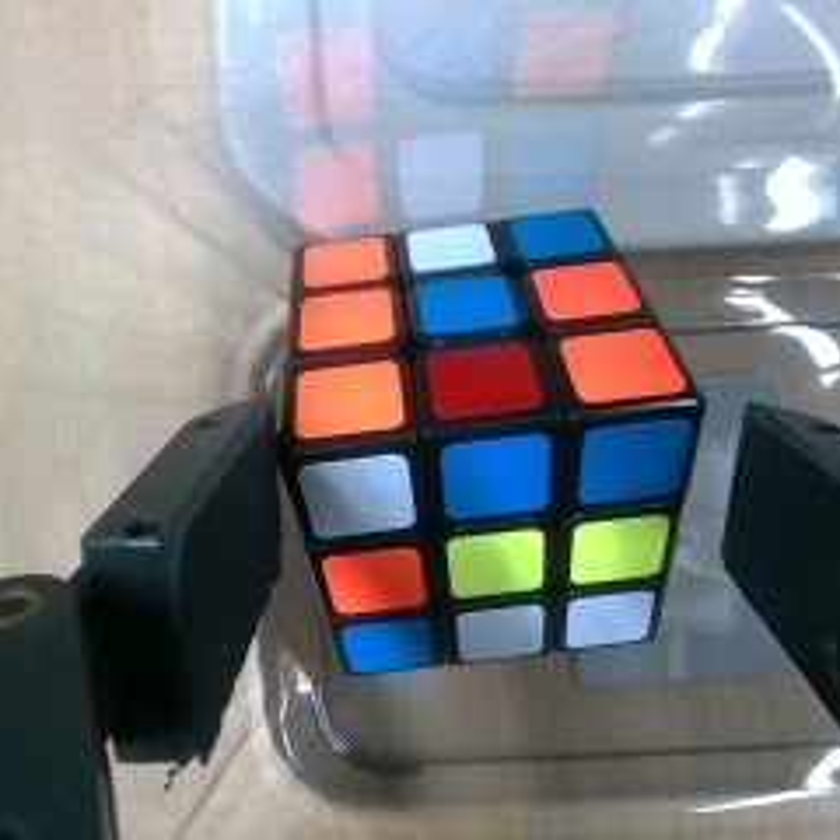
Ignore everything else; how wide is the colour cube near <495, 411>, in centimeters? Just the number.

4.4

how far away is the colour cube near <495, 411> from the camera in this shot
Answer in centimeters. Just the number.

8.0

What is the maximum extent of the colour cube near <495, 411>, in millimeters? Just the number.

66

